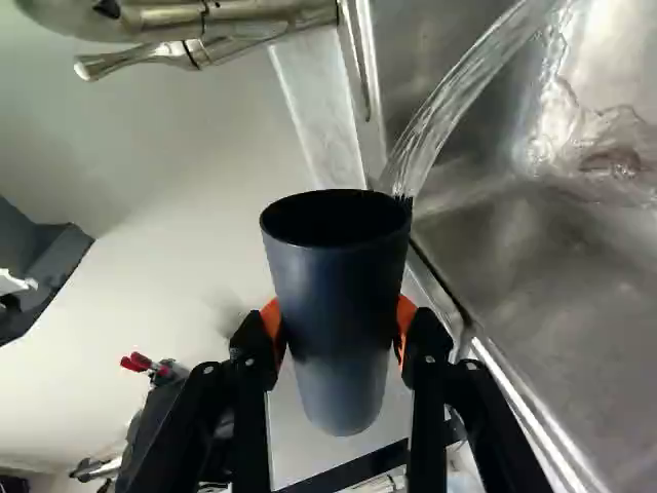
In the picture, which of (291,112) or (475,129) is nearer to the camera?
(475,129)

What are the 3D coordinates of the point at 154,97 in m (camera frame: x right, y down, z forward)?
(-0.264, -0.231, 0.347)

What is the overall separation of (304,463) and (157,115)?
0.576 metres

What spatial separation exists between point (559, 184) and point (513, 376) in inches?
9.75

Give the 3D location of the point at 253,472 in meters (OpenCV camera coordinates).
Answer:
(-0.028, 0.072, 0.081)

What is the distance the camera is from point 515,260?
28.6 cm

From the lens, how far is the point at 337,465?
36.9cm

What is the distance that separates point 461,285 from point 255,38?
34.2 cm

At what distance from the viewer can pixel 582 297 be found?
0.234 m

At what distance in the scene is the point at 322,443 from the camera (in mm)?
392

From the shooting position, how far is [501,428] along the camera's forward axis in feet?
0.303

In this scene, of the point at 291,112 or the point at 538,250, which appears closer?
the point at 538,250

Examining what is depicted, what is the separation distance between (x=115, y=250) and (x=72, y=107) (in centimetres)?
25.7

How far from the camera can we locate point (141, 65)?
0.322m

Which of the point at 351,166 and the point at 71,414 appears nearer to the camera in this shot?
the point at 351,166

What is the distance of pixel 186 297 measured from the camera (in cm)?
60.8

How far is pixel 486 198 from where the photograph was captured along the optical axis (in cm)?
34.5
